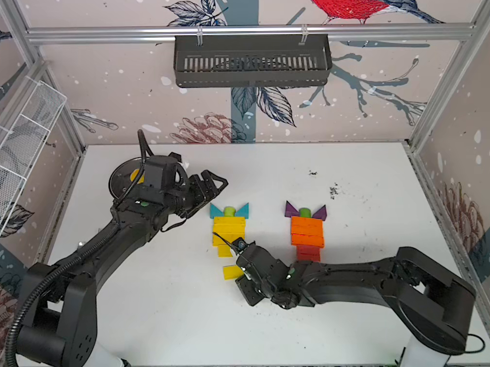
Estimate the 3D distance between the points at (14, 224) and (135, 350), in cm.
45.7
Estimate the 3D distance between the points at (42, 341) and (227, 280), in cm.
53.3
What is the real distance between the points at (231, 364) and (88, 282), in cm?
48.4
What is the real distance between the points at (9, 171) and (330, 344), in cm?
81.8
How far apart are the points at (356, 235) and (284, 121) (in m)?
0.450
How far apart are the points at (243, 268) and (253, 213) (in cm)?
34.2
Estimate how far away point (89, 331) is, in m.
0.472
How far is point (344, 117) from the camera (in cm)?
120.5
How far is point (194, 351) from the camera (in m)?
0.813
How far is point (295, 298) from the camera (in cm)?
65.5
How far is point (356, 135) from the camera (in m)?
1.253
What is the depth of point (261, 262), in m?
0.704
